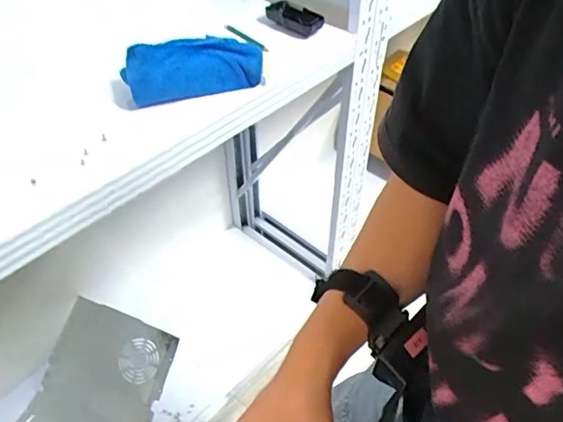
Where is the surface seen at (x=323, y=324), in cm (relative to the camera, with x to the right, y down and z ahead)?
(3.2, 8.7, 37.7)

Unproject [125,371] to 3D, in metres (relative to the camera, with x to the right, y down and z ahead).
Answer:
(-0.360, 0.371, 1.138)

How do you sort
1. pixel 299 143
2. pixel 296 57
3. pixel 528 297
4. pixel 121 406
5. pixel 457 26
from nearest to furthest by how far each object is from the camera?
pixel 528 297
pixel 457 26
pixel 296 57
pixel 121 406
pixel 299 143

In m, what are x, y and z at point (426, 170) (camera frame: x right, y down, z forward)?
(0.109, -0.031, 0.373)

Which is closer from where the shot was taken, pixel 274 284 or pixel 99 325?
pixel 99 325

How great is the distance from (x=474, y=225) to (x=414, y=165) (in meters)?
0.09

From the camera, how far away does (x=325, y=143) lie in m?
1.65

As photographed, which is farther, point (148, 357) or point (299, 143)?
point (299, 143)

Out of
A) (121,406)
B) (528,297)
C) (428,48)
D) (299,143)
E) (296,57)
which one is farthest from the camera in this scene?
(299,143)

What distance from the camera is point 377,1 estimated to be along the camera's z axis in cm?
84.6

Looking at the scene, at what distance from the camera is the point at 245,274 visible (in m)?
1.62

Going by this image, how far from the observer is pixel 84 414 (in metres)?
1.09

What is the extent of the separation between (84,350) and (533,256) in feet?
3.64

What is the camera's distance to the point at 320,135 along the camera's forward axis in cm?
160.2

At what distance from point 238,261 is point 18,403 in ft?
2.34

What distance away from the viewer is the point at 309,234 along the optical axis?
6.335 ft

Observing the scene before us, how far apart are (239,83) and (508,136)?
0.50m

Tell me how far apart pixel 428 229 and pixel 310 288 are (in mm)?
1283

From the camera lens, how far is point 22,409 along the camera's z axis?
114.4 centimetres

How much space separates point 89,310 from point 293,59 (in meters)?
0.76

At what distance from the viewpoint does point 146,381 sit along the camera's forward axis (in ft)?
3.68

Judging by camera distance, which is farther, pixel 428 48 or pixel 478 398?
pixel 428 48

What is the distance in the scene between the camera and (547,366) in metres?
0.26
